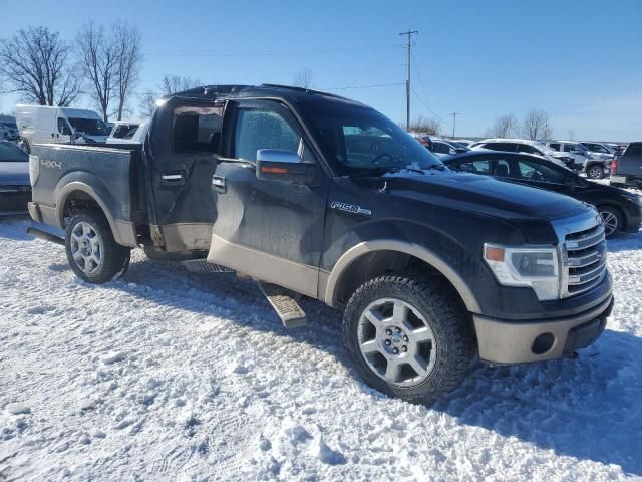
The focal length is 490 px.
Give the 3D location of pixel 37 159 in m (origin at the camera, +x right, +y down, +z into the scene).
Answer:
(-3.34, -0.96, 5.75)

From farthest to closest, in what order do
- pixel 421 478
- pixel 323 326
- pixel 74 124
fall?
pixel 74 124 → pixel 323 326 → pixel 421 478

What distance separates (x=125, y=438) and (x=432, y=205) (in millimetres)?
2236

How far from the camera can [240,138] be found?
13.6 feet

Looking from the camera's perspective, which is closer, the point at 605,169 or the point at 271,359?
the point at 271,359

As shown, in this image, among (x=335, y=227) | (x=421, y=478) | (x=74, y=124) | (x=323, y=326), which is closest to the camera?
(x=421, y=478)

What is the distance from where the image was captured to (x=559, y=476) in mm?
2572

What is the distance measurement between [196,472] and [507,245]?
2053 millimetres

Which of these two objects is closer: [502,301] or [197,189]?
[502,301]

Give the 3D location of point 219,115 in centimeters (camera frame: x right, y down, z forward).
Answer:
(-94, -116, 452)

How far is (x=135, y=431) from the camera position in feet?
9.14

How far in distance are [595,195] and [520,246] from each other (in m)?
7.47

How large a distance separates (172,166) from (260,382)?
232 centimetres

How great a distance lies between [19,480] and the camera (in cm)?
238

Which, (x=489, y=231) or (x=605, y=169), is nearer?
(x=489, y=231)

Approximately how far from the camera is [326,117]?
3855 mm

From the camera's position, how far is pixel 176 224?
470 cm

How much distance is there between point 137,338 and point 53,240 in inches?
105

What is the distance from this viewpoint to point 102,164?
16.4 feet

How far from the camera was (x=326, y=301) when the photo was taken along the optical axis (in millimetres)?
3512

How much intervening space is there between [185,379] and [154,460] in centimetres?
83

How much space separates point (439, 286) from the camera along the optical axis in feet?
10.0

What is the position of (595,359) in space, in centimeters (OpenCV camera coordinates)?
(222, 96, 394)
